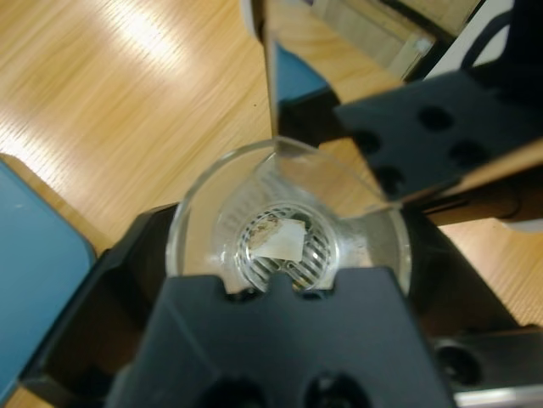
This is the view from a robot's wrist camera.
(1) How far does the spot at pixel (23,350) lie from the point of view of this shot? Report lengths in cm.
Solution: ~17.1 centimeters
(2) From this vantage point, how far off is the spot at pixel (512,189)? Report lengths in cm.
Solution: ~6.1 centimeters
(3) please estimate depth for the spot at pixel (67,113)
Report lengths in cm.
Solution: ~19.5 centimeters
